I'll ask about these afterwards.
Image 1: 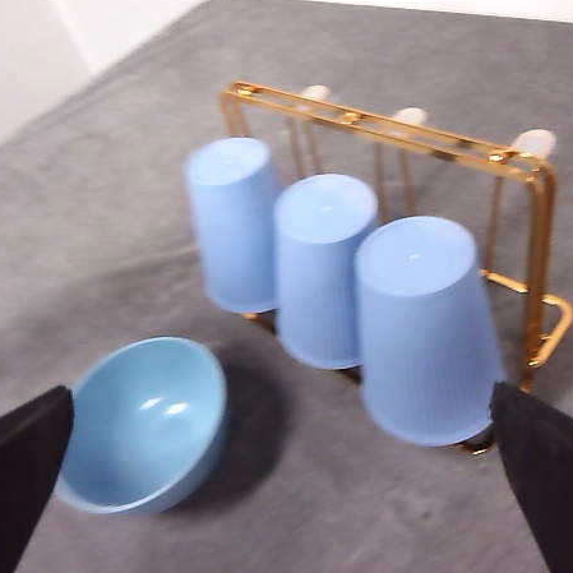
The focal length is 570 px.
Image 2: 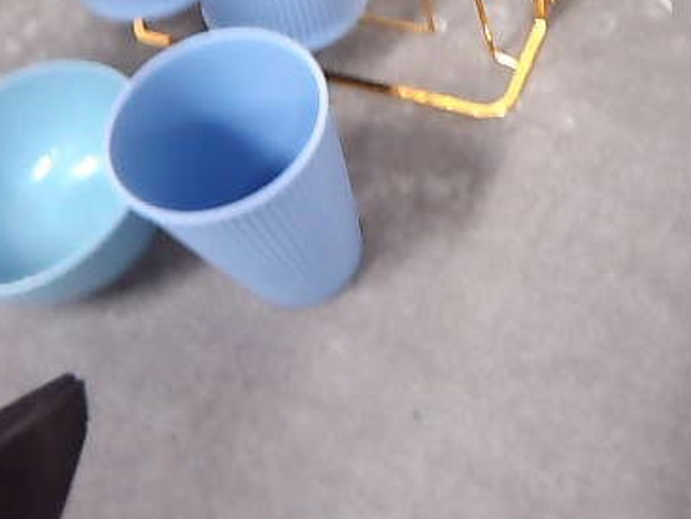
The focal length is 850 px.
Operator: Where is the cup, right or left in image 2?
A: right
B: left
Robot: B
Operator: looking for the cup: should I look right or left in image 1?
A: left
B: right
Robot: B
